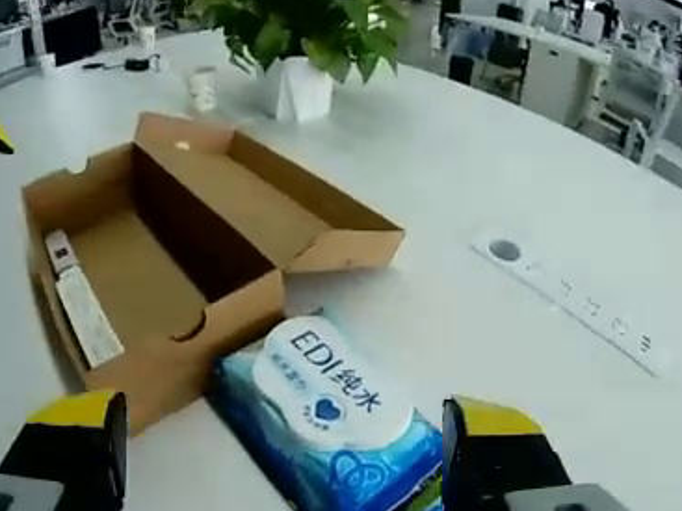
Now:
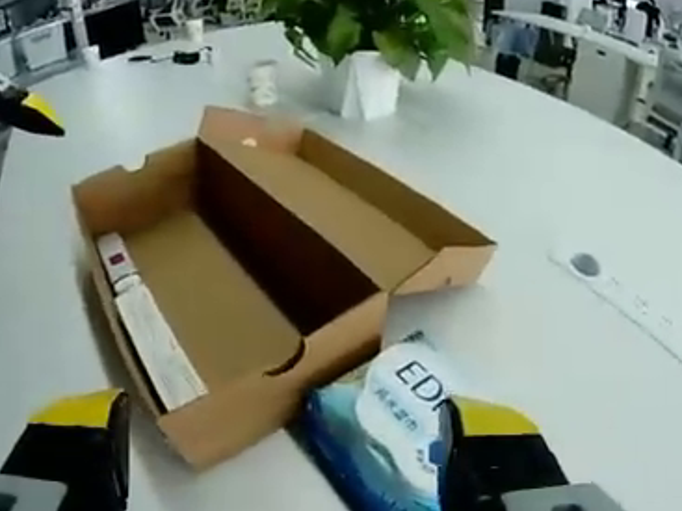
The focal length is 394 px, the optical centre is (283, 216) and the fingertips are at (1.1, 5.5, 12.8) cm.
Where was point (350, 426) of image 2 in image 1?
[248, 387]
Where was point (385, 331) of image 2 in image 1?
[287, 307]
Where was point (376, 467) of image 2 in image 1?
[271, 422]
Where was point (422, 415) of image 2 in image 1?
[312, 377]
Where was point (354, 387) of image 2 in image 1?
[254, 354]
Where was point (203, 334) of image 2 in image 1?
[128, 310]
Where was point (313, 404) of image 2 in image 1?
[219, 369]
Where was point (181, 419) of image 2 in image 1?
[102, 376]
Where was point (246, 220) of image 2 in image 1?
[175, 216]
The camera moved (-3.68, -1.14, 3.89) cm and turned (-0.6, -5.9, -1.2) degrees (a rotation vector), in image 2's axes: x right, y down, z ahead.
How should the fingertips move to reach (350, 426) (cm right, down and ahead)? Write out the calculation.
In image 1: (248, 387)
Lens distortion: too large to triangulate
Estimated depth ≈ 19.1 cm
Right of the camera ≈ 3.6 cm
Down from the camera ≈ 11.5 cm
From the fingertips = (right, down, depth) − fingertips = (3.6, 11.5, 19.1) − (1.1, 5.5, 12.8) = (2.5, 6.0, 6.3) cm
Between the fingers? no
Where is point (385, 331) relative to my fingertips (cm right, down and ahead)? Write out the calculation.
In image 1: (287, 307)
Lens distortion: too large to triangulate
Estimated depth ≈ 31.0 cm
Right of the camera ≈ 8.5 cm
Down from the camera ≈ 9.6 cm
From the fingertips = (right, down, depth) − fingertips = (8.5, 9.6, 31.0) − (1.1, 5.5, 12.8) = (7.4, 4.1, 18.2) cm
Between the fingers? no
